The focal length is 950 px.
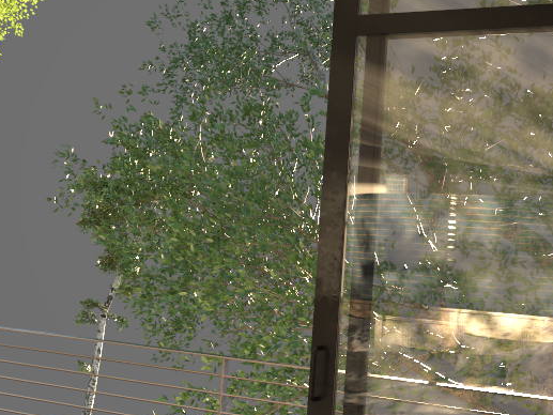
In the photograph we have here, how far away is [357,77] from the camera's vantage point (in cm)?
297

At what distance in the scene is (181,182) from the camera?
79.5ft

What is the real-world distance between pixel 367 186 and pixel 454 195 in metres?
0.29

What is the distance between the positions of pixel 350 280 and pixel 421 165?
43 centimetres

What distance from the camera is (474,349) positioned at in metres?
2.71

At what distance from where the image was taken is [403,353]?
9.28ft

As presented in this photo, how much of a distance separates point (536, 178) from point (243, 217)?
605 centimetres

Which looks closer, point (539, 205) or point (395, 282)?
point (539, 205)

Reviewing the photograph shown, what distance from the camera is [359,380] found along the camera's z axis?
2.90 metres

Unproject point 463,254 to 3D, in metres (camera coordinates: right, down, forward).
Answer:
(0.55, 0.14, 2.75)

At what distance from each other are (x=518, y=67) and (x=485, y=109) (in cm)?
16

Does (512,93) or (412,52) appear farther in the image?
(412,52)

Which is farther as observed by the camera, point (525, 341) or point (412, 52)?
point (412, 52)

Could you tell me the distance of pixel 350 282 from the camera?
2.94 meters

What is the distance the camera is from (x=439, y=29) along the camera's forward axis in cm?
283

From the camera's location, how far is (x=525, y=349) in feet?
8.62

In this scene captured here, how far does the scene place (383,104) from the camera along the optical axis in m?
2.92

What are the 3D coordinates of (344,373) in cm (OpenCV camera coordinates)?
(21, 51, 293)

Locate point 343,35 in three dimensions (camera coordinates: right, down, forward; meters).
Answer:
(0.22, -0.55, 3.00)

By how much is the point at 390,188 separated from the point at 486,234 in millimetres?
340

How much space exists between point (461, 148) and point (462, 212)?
19 centimetres
